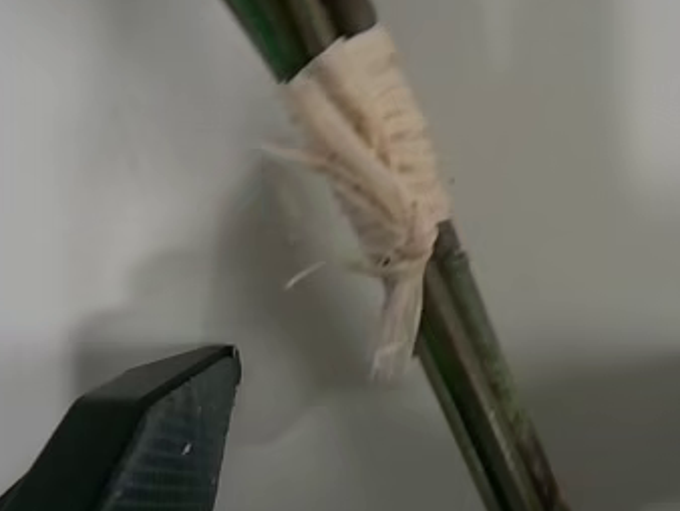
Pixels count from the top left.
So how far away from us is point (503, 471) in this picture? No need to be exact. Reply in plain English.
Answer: Roughly 88 mm.
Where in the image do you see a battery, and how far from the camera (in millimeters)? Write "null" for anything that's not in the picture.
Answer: null
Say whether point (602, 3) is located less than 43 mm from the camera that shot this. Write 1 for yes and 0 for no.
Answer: 0
